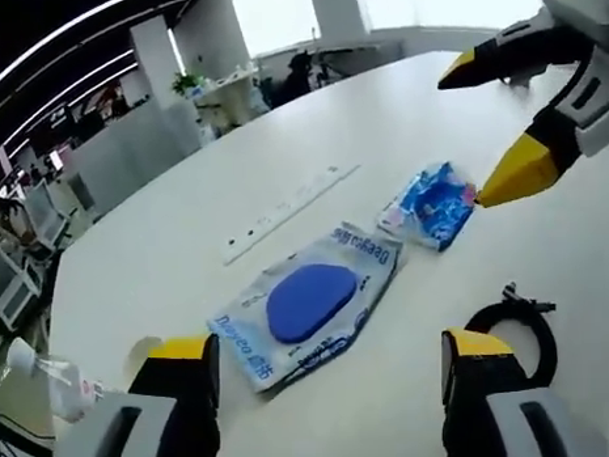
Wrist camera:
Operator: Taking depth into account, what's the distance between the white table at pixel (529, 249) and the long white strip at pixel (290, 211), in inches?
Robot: Somewhere around 14.0 in.
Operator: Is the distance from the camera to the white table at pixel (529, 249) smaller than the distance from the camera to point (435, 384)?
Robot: no
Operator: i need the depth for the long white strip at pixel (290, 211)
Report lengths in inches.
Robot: About 17.6 in.
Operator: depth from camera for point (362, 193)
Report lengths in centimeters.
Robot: 43.2 cm, roughly.
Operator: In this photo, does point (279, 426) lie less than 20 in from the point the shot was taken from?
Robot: yes
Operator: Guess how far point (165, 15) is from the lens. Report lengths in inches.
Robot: Point (165, 15) sits about 153.8 in away.
